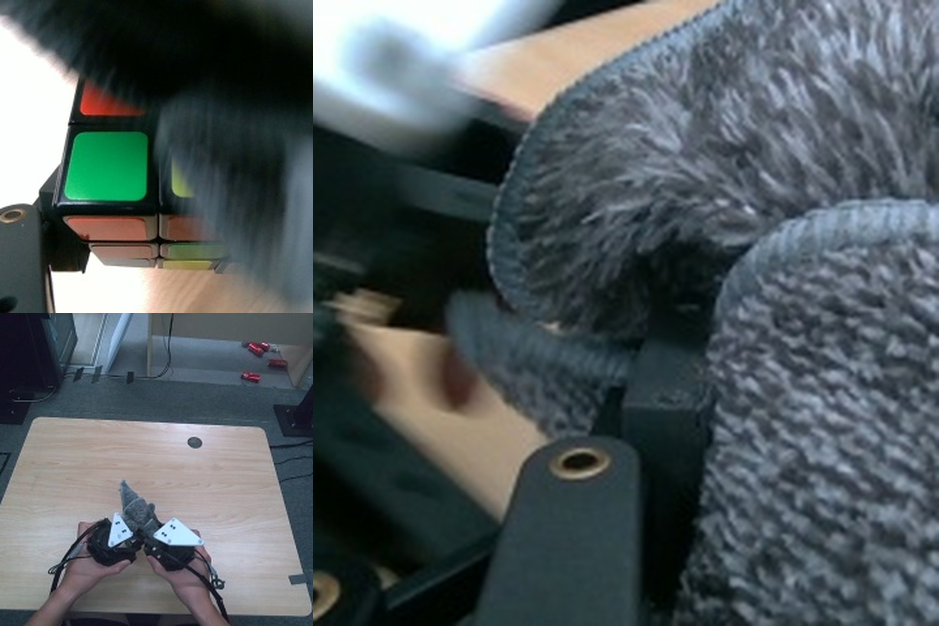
Query: Need depth of the grey fluffy cloth at (845,240) from the camera. In meters, please. Digits only.
Result: 0.072
Query: How far is it from the grey fluffy cloth at (845,240) over to pixel (383,473)? In meters, please. Digits only.
Result: 0.070
Query: Depth check: which is nearer the camera, pixel (586,487) or pixel (406,512)?
Result: pixel (586,487)
Query: How far into the scene is pixel (383,473), counting from the camera? In meters, please. Digits only.
Result: 0.104
